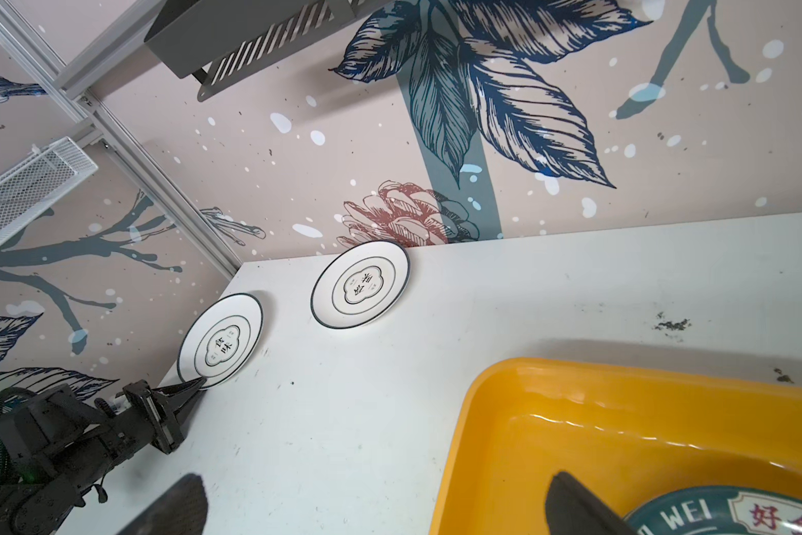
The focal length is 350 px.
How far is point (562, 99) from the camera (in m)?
0.383
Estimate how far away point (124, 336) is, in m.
0.672
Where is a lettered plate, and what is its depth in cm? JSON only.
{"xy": [359, 285], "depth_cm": 57.9}
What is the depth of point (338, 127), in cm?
50.4
